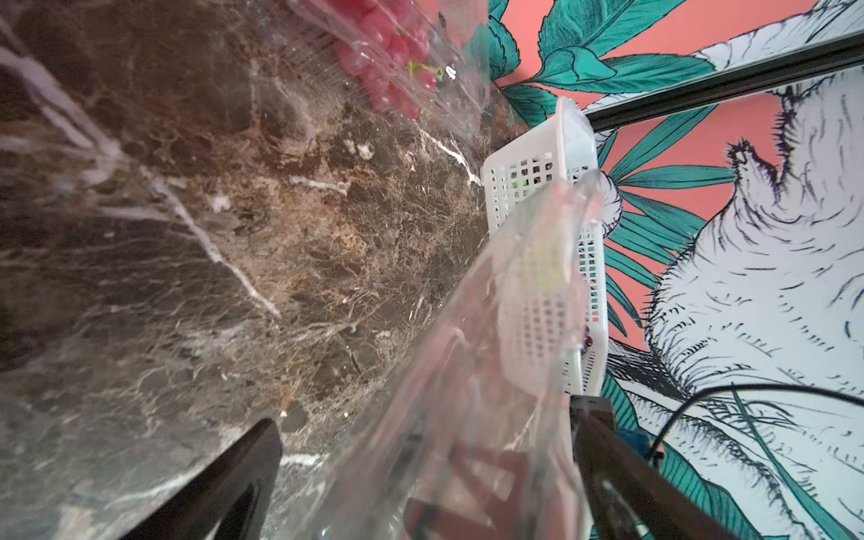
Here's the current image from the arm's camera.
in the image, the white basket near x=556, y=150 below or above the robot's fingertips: above
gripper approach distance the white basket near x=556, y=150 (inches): 9.9
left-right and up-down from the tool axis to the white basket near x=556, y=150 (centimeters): right 13.1, then up 4.4
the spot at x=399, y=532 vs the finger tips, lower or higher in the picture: lower
